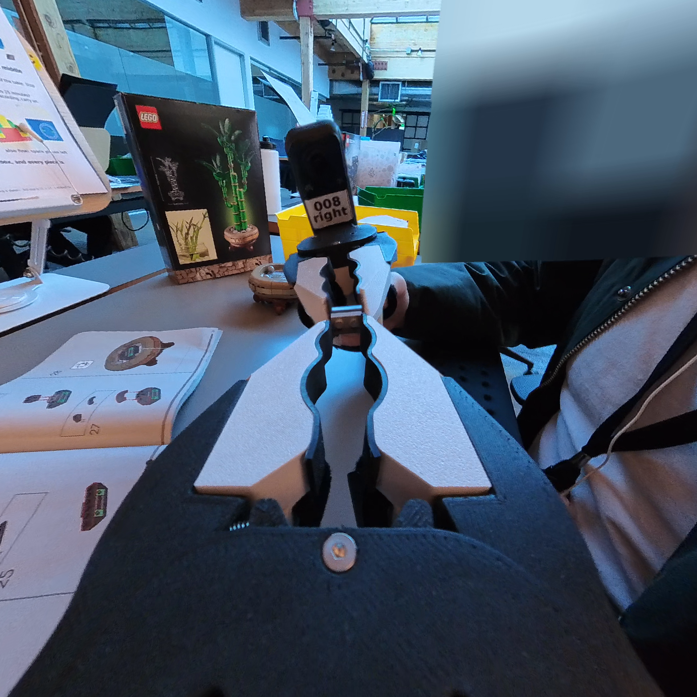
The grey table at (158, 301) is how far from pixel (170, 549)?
Taking depth into account, pixel (170, 549) and the grey table at (158, 301) are 0.505 meters apart.

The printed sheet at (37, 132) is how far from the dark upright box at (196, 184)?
Taking depth into account, the dark upright box at (196, 184) and the printed sheet at (37, 132) are 0.185 meters apart.

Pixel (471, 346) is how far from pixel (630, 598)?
Taking depth into account, pixel (630, 598) and pixel (471, 346) are 0.247 meters apart.

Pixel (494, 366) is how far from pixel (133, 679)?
Taking depth into account, pixel (133, 679) and pixel (494, 366) are 0.361 meters apart.

